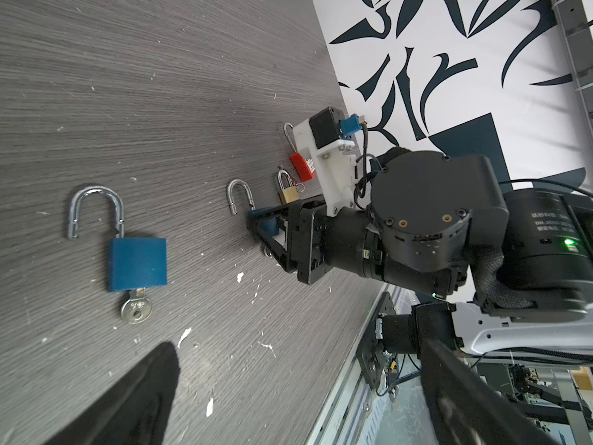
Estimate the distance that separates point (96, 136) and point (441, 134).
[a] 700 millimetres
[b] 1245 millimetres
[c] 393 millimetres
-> [a] 700 millimetres
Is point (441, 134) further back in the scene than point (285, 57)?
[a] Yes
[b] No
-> [a] Yes
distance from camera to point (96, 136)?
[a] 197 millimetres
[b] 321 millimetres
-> [a] 197 millimetres
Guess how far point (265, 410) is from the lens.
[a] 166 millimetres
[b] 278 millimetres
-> [b] 278 millimetres
